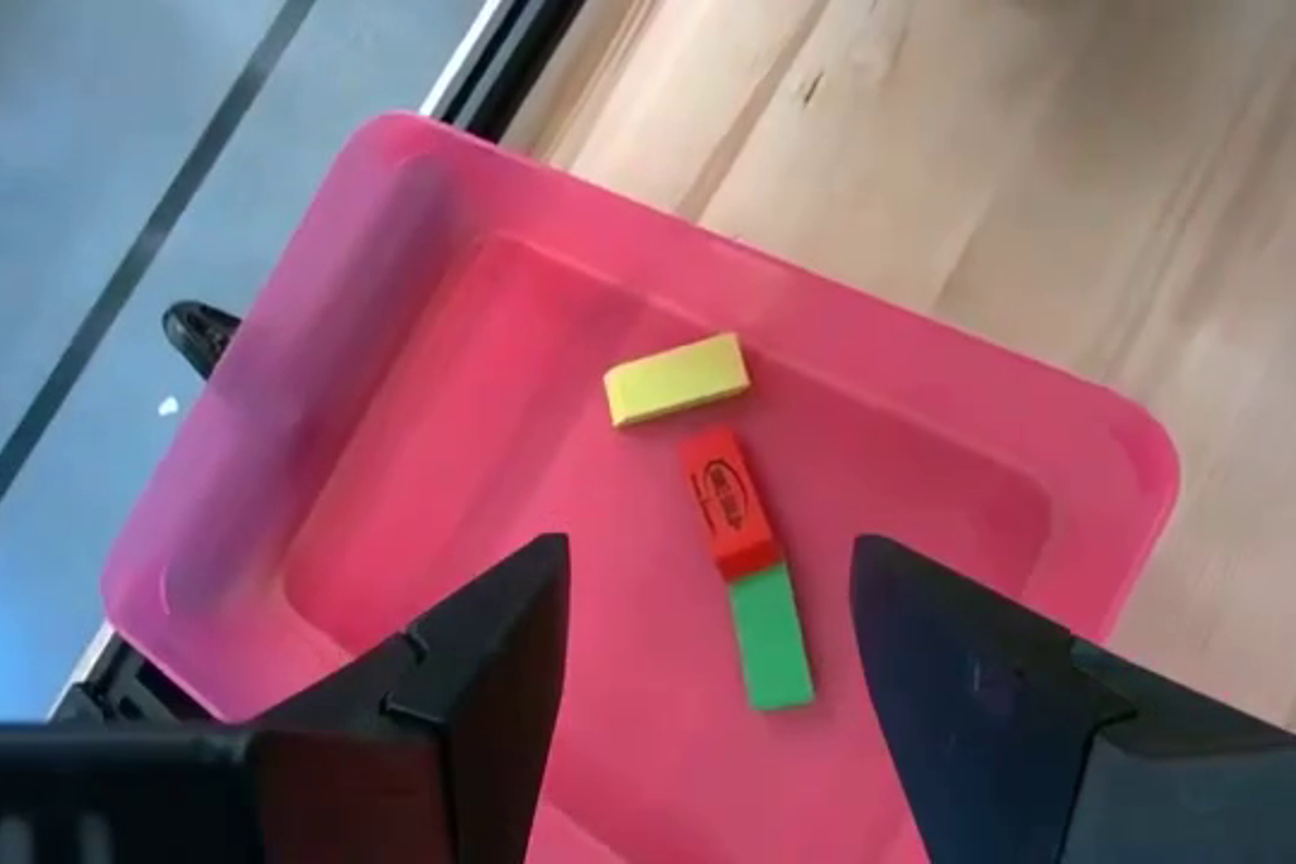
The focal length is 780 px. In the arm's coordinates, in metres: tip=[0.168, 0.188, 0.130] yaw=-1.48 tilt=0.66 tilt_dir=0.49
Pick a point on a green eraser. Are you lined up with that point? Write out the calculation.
Green eraser: at (778, 682)
Going straight down, the gripper lands at: (823, 609)
Offset right in the image ≈ -0.014 m
Offset up in the image ≈ -0.022 m
Image right, in the arm's axes = (cos(yaw), sin(yaw)) = (cos(-1.48), sin(-1.48)) = (0.091, -0.996)
Image up, in the arm's axes = (-sin(yaw), cos(yaw)) = (0.996, 0.091)
Move = offset right × image right + offset up × image up = -0.014 × (0.091, -0.996) + (-0.022) × (0.996, 0.091) = (-0.023, 0.012) m
Target = tip + move = (0.168, 0.188) + (-0.023, 0.012) = (0.145, 0.200) m
Length of the move = √((-0.023)² + 0.012²) = 0.026 m
Lined up (within 0.02 m)? 0.026 ≥ 0.02, so no
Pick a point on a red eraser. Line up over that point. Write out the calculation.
Red eraser: at (747, 550)
Going straight down, the gripper lands at: (823, 609)
Offset right in the image ≈ -0.020 m
Offset up in the image ≈ 0.018 m
Image right, in the arm's axes = (cos(yaw), sin(yaw)) = (cos(-1.48), sin(-1.48)) = (0.091, -0.996)
Image up, in the arm's axes = (-sin(yaw), cos(yaw)) = (0.996, 0.091)
Move = offset right × image right + offset up × image up = -0.020 × (0.091, -0.996) + 0.018 × (0.996, 0.091) = (0.016, 0.022) m
Target = tip + move = (0.168, 0.188) + (0.016, 0.022) = (0.184, 0.210) m
Length of the move = √(0.016² + 0.022²) = 0.027 m
Lined up before the move (within 0.02 m)? 0.027 ≥ 0.02, so no
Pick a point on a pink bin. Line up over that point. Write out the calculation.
Pink bin: at (399, 440)
Going straight down, the gripper lands at: (823, 609)
Offset right in the image ≈ -0.157 m
Offset up in the image ≈ 0.065 m
Image right, in the arm's axes = (cos(yaw), sin(yaw)) = (cos(-1.48), sin(-1.48)) = (0.091, -0.996)
Image up, in the arm's axes = (-sin(yaw), cos(yaw)) = (0.996, 0.091)
Move = offset right × image right + offset up × image up = -0.157 × (0.091, -0.996) + 0.065 × (0.996, 0.091) = (0.050, 0.162) m
Target = tip + move = (0.168, 0.188) + (0.050, 0.162) = (0.218, 0.350) m
Length of the move = √(0.050² + 0.162²) = 0.170 m
Lined up before the move (within 0.02 m)? 0.170 ≥ 0.02, so no
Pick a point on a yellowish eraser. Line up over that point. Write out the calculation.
Yellowish eraser: at (687, 375)
Going straight down, the gripper lands at: (823, 609)
Offset right in the image ≈ -0.040 m
Offset up in the image ≈ 0.078 m
Image right, in the arm's axes = (cos(yaw), sin(yaw)) = (cos(-1.48), sin(-1.48)) = (0.091, -0.996)
Image up, in the arm's axes = (-sin(yaw), cos(yaw)) = (0.996, 0.091)
Move = offset right × image right + offset up × image up = -0.040 × (0.091, -0.996) + 0.078 × (0.996, 0.091) = (0.074, 0.047) m
Target = tip + move = (0.168, 0.188) + (0.074, 0.047) = (0.242, 0.235) m
Length of the move = √(0.074² + 0.047²) = 0.088 m
Lined up before the move (within 0.02 m)? 0.088 ≥ 0.02, so no
